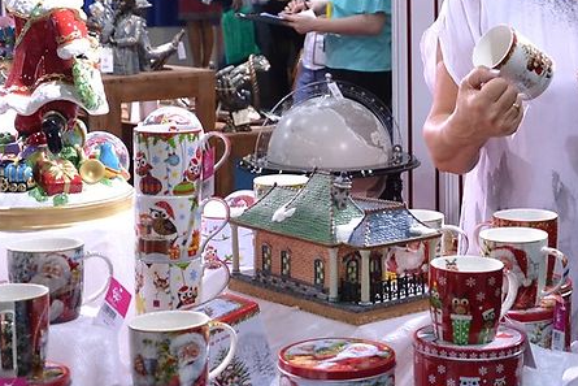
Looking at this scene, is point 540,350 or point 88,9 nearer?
point 540,350

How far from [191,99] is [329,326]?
8.85 ft

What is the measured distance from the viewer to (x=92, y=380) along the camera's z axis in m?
1.47

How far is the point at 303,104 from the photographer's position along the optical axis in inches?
87.1

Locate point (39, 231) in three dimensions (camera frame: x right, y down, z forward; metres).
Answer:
(-0.42, 0.07, 2.28)

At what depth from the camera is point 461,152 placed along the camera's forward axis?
2033 millimetres

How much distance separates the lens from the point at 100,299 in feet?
5.82

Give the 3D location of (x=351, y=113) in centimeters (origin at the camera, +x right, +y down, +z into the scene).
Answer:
(10, -13, 218)

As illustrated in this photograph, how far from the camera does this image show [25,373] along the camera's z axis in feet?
4.37

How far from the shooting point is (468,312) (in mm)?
1368

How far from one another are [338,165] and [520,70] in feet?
1.34

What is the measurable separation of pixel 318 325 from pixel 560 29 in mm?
749

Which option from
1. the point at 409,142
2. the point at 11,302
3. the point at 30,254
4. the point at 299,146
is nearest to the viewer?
the point at 11,302

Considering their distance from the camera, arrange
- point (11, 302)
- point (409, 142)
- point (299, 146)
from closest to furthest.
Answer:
point (11, 302) → point (299, 146) → point (409, 142)

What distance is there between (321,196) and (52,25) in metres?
0.81

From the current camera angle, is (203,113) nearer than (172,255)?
No

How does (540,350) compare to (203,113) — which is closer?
(540,350)

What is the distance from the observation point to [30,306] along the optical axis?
1.33 m

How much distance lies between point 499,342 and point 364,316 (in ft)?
0.75

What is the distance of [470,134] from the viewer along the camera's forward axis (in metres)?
1.93

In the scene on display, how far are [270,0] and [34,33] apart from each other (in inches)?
159

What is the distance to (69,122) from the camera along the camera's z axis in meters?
2.36

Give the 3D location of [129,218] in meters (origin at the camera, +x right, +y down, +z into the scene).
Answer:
(-0.28, 0.05, 2.36)
